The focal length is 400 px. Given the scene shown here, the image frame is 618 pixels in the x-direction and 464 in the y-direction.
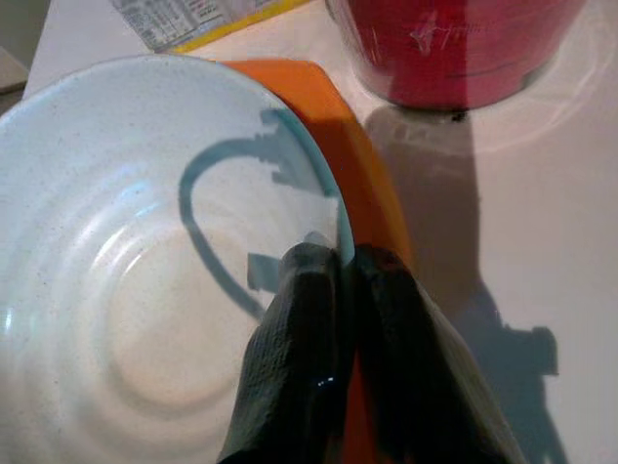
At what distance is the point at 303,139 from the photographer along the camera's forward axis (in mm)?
103

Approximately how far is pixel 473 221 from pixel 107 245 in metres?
0.153

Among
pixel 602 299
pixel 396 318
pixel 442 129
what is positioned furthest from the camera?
pixel 442 129

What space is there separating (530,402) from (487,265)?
1.94 inches

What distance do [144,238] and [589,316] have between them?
6.78 inches

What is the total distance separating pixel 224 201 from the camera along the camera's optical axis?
0.151m

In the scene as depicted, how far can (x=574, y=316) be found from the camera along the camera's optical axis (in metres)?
0.139

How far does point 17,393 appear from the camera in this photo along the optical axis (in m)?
0.146

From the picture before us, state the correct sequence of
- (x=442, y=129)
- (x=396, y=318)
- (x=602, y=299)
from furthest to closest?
(x=442, y=129), (x=602, y=299), (x=396, y=318)

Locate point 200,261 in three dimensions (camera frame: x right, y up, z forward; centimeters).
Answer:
(-4.3, -1.2, 15.8)

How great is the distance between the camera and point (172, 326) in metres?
0.155

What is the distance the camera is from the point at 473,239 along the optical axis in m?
0.160

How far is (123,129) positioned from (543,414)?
7.06 inches

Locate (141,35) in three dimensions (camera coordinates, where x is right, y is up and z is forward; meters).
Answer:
(-0.106, 0.124, 0.248)

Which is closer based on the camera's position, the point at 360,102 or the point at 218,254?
the point at 218,254

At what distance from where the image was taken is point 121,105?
0.145 metres

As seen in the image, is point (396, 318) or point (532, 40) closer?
point (396, 318)

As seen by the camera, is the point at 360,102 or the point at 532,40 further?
the point at 360,102

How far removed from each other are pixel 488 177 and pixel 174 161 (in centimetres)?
13.0

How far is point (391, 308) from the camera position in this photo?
0.069m

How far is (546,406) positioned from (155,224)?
15.9 cm

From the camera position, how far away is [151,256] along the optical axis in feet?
0.546

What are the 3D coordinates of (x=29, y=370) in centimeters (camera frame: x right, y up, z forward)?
(-10.7, -5.3, 15.2)
